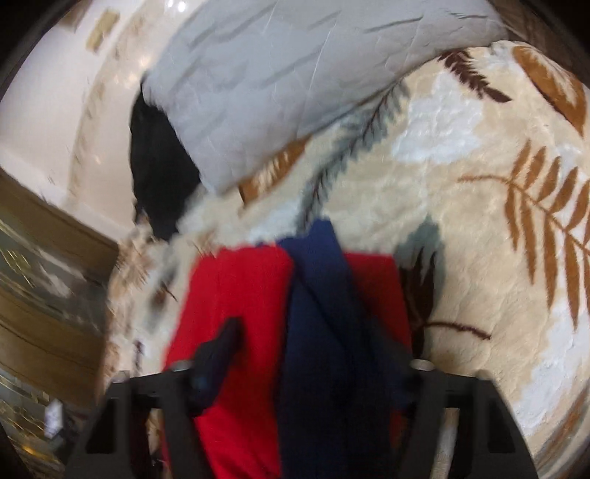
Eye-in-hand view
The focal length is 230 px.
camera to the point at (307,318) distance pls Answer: I'd say 117 mm.
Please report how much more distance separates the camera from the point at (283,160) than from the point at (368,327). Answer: Estimated 170 mm.
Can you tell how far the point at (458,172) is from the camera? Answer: Maybe 126 mm.
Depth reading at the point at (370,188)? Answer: It's roughly 173 mm from the lens.
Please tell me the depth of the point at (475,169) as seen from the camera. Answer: 117 mm, roughly.
